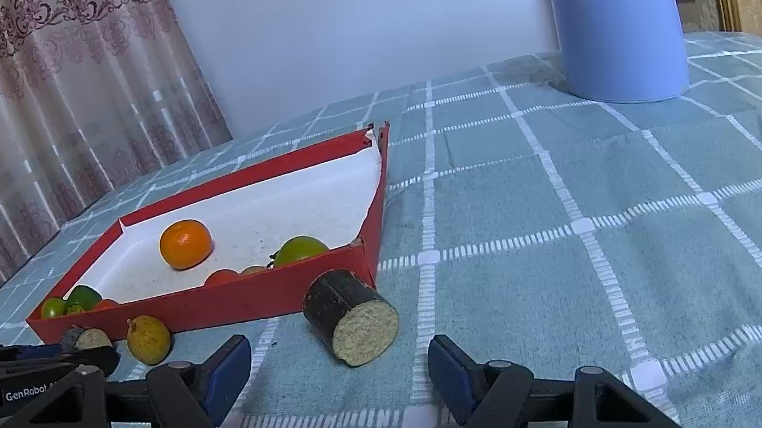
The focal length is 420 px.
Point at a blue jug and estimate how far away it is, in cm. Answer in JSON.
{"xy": [619, 28], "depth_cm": 28.5}
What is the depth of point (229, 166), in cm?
57.5
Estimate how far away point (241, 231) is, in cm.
35.9
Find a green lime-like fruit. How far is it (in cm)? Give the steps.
Pixel: (302, 246)
Endpoints: (270, 257), (320, 241)
Span in the image = √((320 − 270)² + (257 − 241)²) = 52 px
True span ≈ 3.0 cm
Distance = focal length × true span / span in the image = 420 × 3.0 / 52 = 24.2 cm
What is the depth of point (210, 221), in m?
0.402
